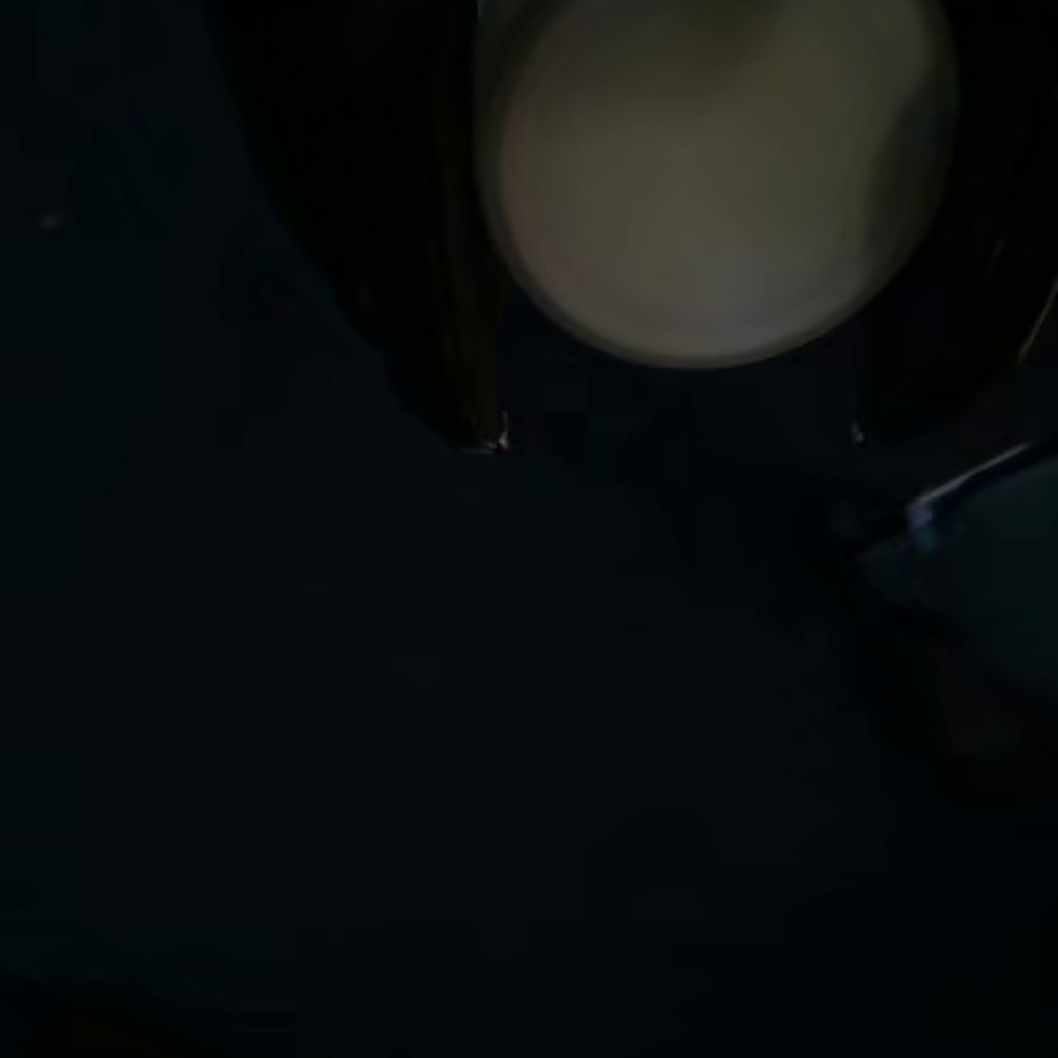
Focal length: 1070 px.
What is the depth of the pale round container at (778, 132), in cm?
7.7
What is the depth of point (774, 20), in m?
0.069
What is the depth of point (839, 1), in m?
0.069
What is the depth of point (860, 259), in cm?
8.2
